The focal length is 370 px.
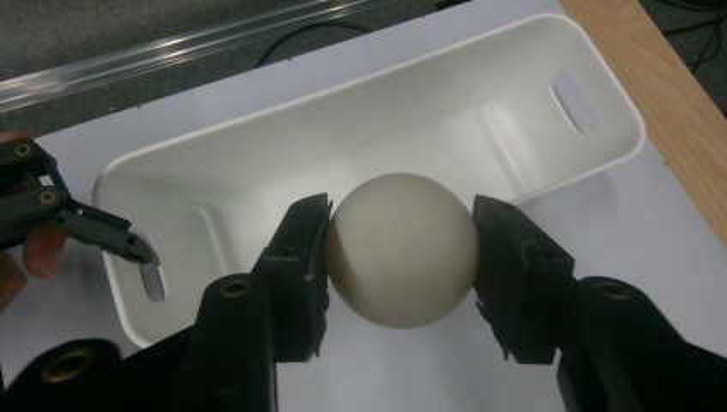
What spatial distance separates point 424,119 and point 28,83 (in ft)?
4.983

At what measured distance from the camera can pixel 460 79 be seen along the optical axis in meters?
0.247

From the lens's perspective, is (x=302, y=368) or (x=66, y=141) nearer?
(x=302, y=368)

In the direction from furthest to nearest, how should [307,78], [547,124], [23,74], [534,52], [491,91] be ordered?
[23,74] > [307,78] > [491,91] > [547,124] > [534,52]

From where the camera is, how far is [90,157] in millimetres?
288

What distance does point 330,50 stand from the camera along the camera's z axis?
0.319 meters

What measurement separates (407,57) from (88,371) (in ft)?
1.025

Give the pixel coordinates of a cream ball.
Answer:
[400,251]

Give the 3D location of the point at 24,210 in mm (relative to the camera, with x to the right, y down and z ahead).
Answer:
(-133, 1, 146)

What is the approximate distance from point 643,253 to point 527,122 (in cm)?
13.1

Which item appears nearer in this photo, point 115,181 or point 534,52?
point 115,181

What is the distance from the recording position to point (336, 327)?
25.5cm

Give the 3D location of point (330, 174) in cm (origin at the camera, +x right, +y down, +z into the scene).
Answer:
(-2.4, -2.5, 28.1)

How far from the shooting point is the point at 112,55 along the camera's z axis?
1219 millimetres

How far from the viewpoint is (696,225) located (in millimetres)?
283

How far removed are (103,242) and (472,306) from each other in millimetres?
221

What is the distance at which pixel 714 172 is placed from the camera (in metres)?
0.312

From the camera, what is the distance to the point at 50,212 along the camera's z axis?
0.493 ft

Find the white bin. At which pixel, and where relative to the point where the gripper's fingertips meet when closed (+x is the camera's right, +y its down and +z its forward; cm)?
(258, 162), offset (-7.6, -3.7, 12.7)
